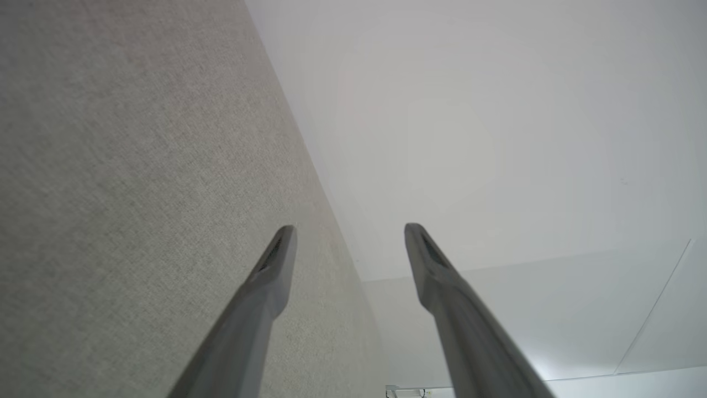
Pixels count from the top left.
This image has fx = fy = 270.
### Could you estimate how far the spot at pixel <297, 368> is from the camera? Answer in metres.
The spot at pixel <297, 368> sits about 0.246 metres away.

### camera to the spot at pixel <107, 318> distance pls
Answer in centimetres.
Its depth is about 12.1 centimetres.

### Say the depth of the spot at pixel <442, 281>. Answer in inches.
2.8 inches, roughly.

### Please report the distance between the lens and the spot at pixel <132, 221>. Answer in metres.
Around 0.138 metres.

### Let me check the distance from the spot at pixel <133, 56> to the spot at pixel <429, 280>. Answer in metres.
0.199 metres or so.

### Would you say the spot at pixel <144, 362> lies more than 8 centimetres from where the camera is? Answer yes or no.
Yes

